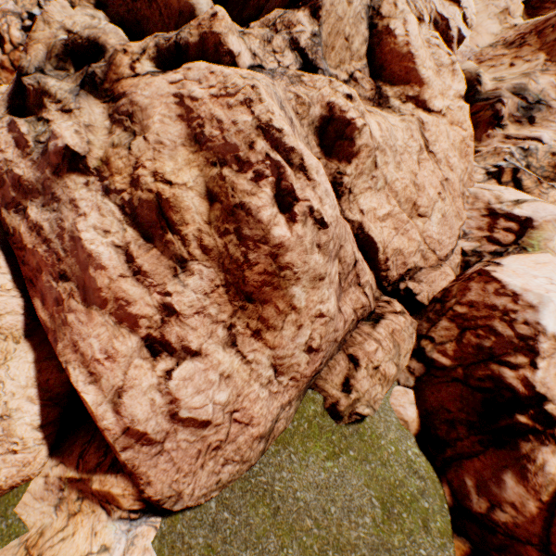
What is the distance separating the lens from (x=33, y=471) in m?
5.48

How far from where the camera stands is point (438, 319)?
708cm

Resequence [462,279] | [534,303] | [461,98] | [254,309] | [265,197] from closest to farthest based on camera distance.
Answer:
[265,197], [254,309], [534,303], [462,279], [461,98]

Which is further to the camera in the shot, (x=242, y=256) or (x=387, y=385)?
(x=387, y=385)

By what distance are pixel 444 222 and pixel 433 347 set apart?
12.0 ft

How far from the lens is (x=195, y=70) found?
5.31 metres

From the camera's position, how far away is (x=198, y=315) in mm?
4801

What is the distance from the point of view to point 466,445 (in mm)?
5790

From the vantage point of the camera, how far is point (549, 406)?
5290mm

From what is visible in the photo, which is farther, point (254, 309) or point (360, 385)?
point (360, 385)

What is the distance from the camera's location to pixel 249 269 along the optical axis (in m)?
4.66

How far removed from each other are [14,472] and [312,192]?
7.25m

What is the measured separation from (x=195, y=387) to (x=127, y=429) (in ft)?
4.14

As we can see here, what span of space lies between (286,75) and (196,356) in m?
5.93

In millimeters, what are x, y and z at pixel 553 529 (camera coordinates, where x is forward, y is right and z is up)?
(4810, 4340, -3959)

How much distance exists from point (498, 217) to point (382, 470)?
7508 millimetres

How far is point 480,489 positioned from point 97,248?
7.89 m

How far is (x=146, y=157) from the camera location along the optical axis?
4.99 m

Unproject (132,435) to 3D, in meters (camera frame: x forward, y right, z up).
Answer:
(4.76, -2.35, -2.54)

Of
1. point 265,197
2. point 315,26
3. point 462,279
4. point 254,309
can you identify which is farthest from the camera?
point 462,279

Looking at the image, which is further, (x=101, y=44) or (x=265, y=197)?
(x=101, y=44)

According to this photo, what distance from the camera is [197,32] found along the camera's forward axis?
587cm

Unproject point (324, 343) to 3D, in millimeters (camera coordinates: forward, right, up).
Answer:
(5625, 879, -1226)
